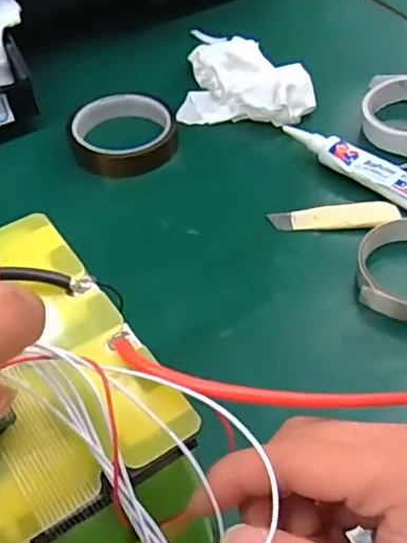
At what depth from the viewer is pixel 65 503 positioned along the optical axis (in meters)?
0.206

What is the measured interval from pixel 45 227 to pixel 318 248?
0.235 metres

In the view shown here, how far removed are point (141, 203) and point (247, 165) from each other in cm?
9.9

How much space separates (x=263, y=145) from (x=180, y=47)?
0.559 ft

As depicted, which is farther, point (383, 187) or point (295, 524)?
point (383, 187)

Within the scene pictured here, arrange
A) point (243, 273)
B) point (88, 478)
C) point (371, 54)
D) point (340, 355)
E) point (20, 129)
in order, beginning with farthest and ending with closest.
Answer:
point (371, 54)
point (20, 129)
point (243, 273)
point (340, 355)
point (88, 478)

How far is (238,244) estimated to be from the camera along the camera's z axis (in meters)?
0.471

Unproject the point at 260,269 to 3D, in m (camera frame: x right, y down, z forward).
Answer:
(0.044, -0.001, 0.456)

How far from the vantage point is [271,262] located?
18.08 inches

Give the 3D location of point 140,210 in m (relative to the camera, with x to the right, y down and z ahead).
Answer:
(-0.048, -0.047, 0.511)

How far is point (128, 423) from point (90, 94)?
1.534ft

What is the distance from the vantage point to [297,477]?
0.200 metres

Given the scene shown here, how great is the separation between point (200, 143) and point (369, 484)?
415 mm

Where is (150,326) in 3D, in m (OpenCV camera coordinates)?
(-0.034, 0.038, 0.417)

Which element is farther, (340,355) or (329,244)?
(329,244)

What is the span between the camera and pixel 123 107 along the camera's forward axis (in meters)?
0.558

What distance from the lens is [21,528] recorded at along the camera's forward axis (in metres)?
0.202

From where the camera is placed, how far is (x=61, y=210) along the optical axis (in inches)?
19.89

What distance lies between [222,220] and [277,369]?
0.147 metres

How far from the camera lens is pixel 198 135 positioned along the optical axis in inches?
22.20

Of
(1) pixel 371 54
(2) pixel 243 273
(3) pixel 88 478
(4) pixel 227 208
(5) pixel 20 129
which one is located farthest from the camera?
(1) pixel 371 54

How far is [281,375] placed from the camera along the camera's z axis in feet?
1.279
